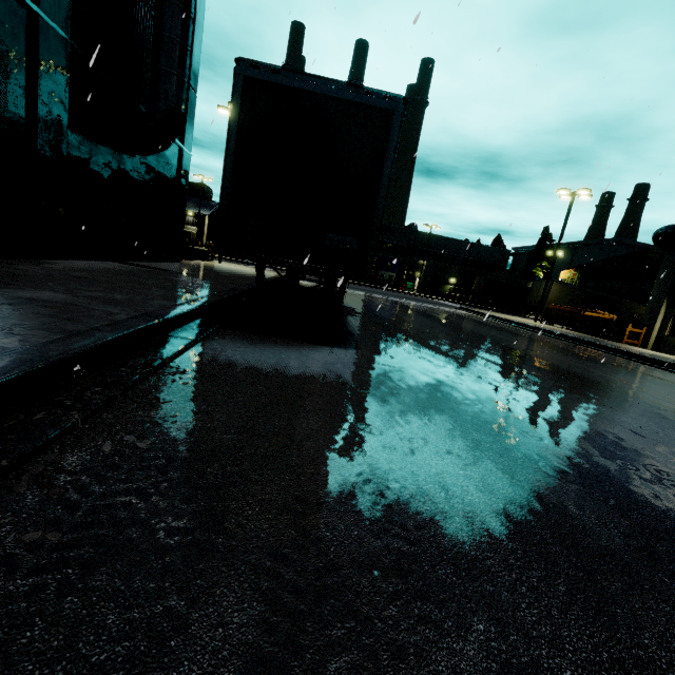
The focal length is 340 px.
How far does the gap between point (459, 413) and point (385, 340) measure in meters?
3.84

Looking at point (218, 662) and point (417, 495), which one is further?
point (417, 495)

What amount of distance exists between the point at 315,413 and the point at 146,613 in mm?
1949

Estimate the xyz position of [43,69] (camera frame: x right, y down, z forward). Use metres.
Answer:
(-6.18, -5.65, 7.11)

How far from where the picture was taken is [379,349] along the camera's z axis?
6371 millimetres

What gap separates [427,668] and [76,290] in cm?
610

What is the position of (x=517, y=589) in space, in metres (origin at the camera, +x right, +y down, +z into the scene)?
(0.84, 1.18, 1.58)

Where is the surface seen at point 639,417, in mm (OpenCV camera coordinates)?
(4567, 1204, 5102)

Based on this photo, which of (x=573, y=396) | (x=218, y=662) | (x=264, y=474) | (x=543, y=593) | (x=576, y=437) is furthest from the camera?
(x=573, y=396)

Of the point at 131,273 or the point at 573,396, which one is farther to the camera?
the point at 131,273

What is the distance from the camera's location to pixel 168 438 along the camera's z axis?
2.25 meters

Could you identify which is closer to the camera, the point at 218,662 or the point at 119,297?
the point at 218,662

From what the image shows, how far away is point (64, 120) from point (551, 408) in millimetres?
11575

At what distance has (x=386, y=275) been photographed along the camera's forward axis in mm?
57656

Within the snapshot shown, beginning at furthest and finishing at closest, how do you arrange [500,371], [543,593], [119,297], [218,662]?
[500,371] → [119,297] → [543,593] → [218,662]

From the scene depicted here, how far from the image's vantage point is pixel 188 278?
9.75 metres

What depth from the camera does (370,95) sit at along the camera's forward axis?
17.0 feet

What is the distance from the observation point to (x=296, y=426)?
2750 mm

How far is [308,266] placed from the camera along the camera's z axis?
561cm

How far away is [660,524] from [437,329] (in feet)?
30.4

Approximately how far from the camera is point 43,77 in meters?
7.14

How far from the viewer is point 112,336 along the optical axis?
3.19m

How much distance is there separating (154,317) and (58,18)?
8163 millimetres
